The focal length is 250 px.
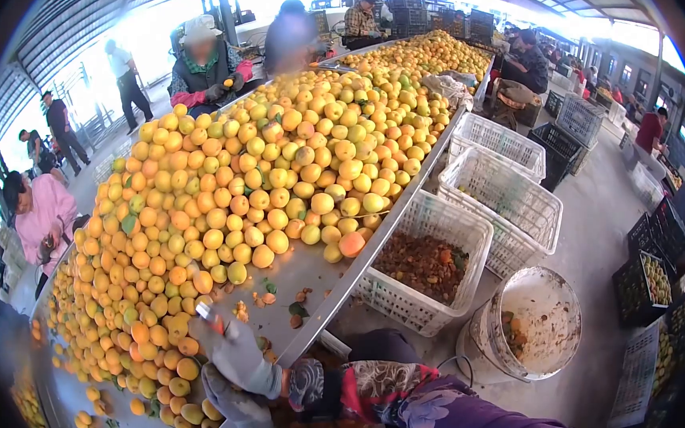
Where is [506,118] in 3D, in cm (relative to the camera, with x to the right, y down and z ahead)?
(138.8, -83.5, 162.2)

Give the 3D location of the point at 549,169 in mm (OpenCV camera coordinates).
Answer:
(1327, -306, 1135)

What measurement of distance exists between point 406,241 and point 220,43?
5.056 ft

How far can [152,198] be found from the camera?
46.1 cm

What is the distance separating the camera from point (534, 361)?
486 millimetres

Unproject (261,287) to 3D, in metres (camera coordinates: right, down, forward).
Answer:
(-0.173, 0.155, 0.484)

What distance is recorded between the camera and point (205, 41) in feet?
3.35

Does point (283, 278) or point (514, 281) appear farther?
point (514, 281)

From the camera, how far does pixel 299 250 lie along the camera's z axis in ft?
1.77

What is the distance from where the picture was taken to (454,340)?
0.72 meters

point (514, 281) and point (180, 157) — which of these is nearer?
point (180, 157)

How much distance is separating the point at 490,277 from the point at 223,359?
1.01m

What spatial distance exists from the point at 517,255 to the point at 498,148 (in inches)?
31.70

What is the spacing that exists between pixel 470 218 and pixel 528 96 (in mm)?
1653

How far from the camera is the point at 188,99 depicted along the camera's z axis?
107.9cm

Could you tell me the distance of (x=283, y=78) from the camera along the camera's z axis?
1313 mm

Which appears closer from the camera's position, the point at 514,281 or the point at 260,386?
the point at 260,386

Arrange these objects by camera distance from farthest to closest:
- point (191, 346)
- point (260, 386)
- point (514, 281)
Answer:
point (514, 281) → point (191, 346) → point (260, 386)

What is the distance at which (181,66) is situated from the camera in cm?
102.5

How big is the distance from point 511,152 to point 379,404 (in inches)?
58.88

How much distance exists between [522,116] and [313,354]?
2.45 meters

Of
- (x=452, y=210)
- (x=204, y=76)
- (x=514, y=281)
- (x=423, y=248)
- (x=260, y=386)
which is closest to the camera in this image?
(x=260, y=386)

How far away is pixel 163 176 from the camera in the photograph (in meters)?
0.46
